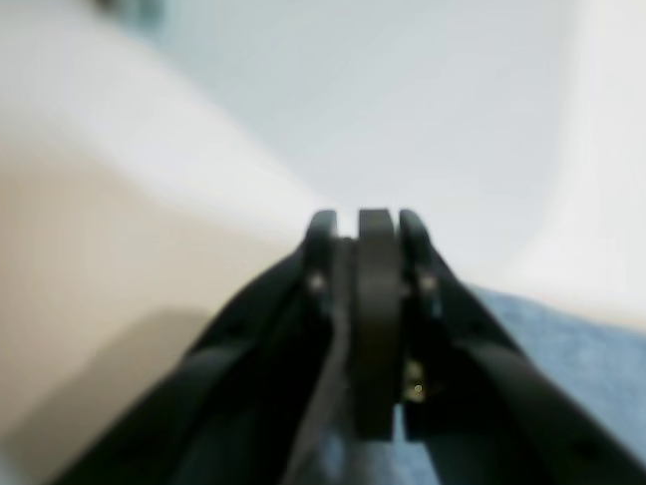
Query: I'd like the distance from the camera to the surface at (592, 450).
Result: Roughly 61mm.
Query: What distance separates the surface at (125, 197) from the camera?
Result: Roughly 196mm.
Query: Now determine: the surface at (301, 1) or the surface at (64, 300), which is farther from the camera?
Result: The surface at (301, 1).
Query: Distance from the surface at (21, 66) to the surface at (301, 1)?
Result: Roughly 109mm.
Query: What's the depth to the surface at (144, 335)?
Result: Roughly 183mm.
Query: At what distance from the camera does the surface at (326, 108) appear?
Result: Roughly 219mm.
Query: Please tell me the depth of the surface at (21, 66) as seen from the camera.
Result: Roughly 205mm.
